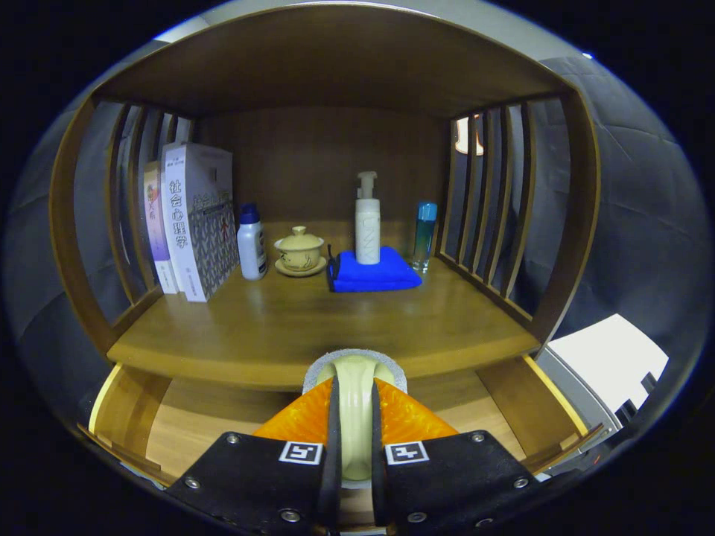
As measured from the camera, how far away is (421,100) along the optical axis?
324 millimetres

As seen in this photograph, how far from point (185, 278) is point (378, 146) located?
0.428 metres

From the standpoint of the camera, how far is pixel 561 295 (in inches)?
7.90

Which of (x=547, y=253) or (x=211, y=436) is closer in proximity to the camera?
(x=211, y=436)

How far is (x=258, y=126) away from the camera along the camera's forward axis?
1.198 feet

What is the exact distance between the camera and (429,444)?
0.058 meters

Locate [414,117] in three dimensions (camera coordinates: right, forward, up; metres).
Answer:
(0.118, 0.400, 0.357)

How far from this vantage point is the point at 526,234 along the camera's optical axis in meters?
0.269

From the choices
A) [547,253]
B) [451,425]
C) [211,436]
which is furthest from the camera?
[547,253]

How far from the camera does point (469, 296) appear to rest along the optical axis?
34.4 cm

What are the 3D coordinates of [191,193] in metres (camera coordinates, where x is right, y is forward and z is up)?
(-0.211, 0.245, 0.111)

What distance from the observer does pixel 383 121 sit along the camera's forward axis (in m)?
0.399

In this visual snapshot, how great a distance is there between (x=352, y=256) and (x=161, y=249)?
1.077ft

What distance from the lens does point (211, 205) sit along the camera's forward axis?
1.011 feet

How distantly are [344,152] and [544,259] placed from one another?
983mm

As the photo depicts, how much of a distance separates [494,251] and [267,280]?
36.3cm

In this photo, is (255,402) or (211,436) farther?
(255,402)

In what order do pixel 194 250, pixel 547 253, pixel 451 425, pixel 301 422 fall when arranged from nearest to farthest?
pixel 301 422
pixel 451 425
pixel 194 250
pixel 547 253

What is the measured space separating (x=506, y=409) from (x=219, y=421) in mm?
374

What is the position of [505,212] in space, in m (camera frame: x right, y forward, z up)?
(0.216, 0.302, 0.095)

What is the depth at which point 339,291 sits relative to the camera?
346 millimetres

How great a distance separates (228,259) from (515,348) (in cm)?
45.3

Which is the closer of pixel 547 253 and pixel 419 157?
pixel 419 157
